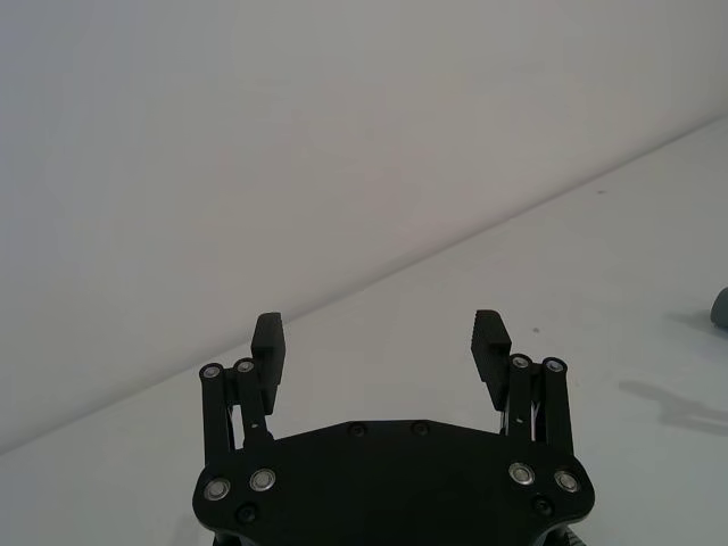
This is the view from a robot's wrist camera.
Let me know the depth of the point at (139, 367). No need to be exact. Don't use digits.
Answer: thirty-eight centimetres
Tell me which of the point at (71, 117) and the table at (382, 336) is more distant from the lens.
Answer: the table at (382, 336)
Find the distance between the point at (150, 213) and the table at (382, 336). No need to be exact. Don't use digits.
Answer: twenty centimetres
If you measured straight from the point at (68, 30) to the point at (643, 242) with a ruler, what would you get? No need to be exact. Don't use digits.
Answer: forty-nine centimetres
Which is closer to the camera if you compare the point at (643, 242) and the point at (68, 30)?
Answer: the point at (68, 30)
